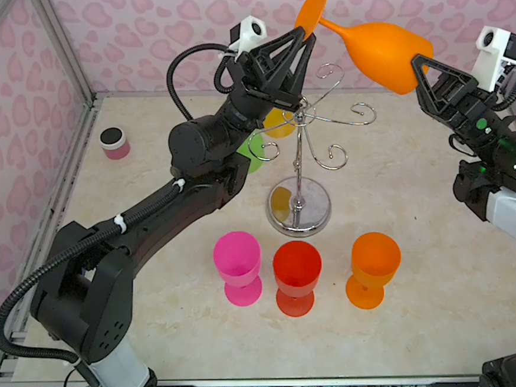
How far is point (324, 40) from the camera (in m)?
1.138
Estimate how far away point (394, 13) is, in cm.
107.9
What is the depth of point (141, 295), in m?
0.881
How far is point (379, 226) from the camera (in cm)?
97.0
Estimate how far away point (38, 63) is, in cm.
104.4
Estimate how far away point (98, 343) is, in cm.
45.8
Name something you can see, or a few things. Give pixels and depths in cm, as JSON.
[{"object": "red plastic wine glass", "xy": [296, 268], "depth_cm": 78.5}, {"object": "pink plastic wine glass", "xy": [237, 256], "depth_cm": 79.3}]
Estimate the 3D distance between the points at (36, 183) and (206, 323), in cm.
53.2
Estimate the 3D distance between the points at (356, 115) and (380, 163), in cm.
36.5
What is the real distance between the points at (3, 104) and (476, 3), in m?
1.082
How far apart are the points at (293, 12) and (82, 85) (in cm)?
61.4
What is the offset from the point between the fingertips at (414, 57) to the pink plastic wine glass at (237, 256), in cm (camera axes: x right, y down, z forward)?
-24.5, 32.0, 23.0
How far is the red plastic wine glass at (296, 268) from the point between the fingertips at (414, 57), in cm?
42.7
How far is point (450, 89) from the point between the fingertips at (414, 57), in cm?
6.4
